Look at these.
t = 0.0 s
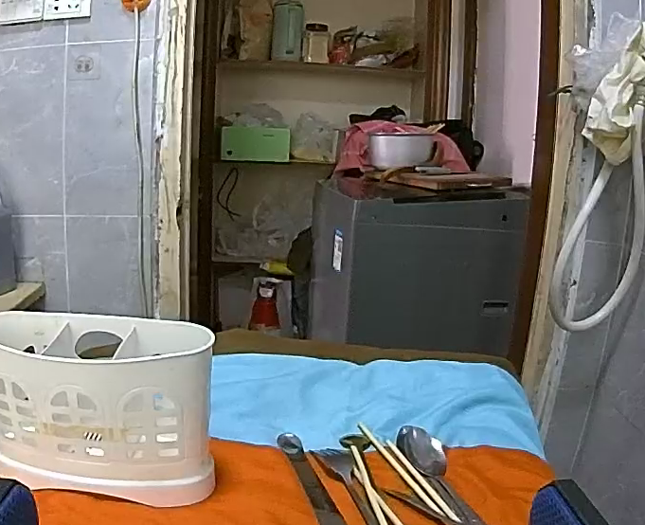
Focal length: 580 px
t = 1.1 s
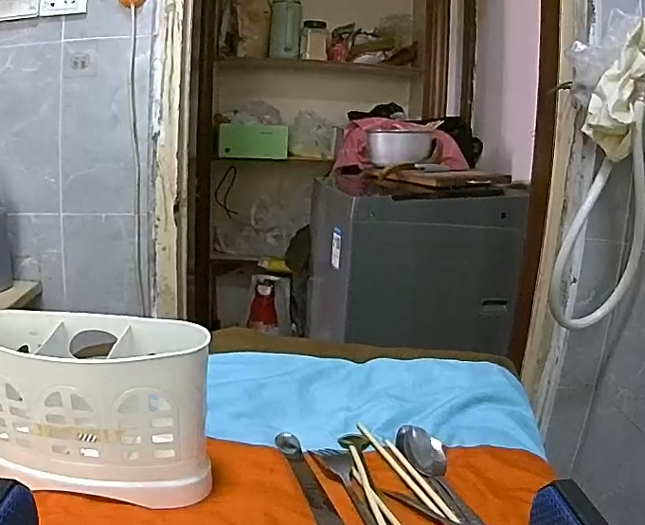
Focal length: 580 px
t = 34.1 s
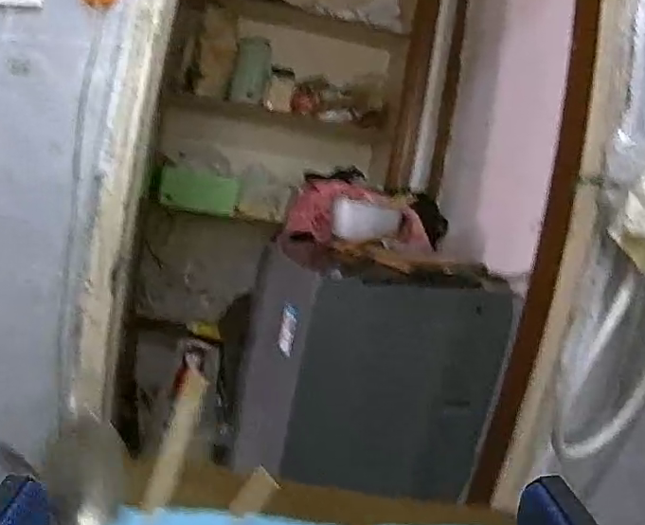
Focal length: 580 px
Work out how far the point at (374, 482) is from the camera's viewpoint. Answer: 1258 millimeters
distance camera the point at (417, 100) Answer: 2013 millimeters
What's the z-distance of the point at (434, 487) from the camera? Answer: 1309 millimeters
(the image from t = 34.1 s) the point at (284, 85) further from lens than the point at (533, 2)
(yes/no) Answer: yes
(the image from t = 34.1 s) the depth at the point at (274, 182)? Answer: 2069 millimeters
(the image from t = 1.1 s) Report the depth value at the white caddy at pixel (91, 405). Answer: 364 millimeters
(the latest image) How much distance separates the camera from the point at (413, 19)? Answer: 1989 millimeters
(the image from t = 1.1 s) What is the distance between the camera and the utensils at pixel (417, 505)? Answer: 420 millimeters
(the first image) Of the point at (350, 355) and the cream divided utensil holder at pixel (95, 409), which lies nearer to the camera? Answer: the cream divided utensil holder at pixel (95, 409)
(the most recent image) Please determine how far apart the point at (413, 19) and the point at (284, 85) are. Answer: 536 millimeters
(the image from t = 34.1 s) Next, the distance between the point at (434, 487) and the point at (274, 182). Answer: 1203 millimeters
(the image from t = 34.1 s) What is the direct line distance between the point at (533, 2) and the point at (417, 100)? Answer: 664 millimeters
